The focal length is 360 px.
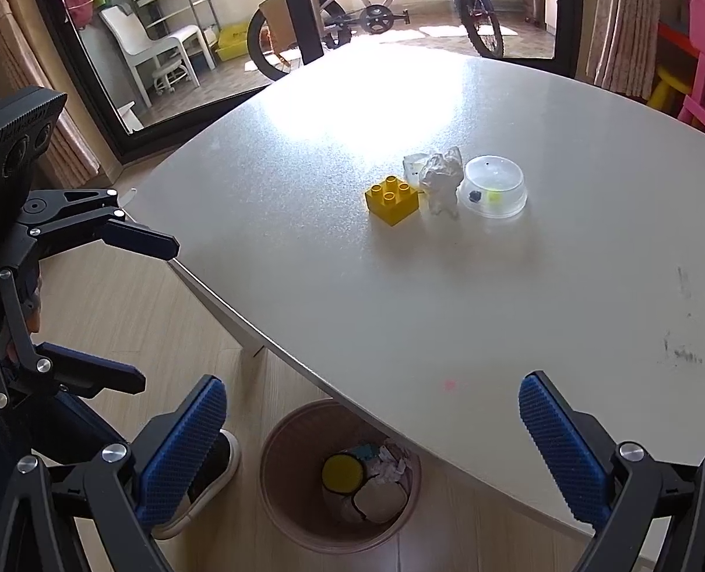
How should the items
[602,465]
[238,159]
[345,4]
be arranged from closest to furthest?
1. [602,465]
2. [238,159]
3. [345,4]

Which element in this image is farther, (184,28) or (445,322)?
(184,28)

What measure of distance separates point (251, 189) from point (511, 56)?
179.2 centimetres

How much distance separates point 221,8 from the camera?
2.12m

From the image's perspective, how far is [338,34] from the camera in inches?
52.48

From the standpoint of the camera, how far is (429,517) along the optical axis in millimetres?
511

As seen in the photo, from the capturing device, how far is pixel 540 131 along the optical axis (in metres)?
0.33

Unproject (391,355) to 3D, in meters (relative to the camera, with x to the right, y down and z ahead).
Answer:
(0.024, 0.044, 0.221)

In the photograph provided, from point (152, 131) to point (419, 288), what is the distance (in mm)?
1748

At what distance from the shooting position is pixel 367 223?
0.29 m

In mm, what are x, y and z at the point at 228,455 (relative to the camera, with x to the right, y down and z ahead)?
(-243, 329, 613)

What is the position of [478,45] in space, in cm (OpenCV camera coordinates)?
(53.1, -104.2, 122.6)

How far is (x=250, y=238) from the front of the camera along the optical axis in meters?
0.31

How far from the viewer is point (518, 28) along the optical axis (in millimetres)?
1744

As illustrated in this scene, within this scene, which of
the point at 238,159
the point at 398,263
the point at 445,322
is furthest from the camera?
the point at 238,159

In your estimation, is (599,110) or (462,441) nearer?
(462,441)

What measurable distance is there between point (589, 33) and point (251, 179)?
4.814 feet

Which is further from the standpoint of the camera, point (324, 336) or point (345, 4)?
point (345, 4)

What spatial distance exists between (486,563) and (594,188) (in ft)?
1.92

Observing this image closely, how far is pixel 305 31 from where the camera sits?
1.12 meters

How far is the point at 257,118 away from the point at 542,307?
448mm

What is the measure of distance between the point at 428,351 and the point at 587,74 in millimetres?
1472

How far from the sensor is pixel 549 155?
0.993 feet
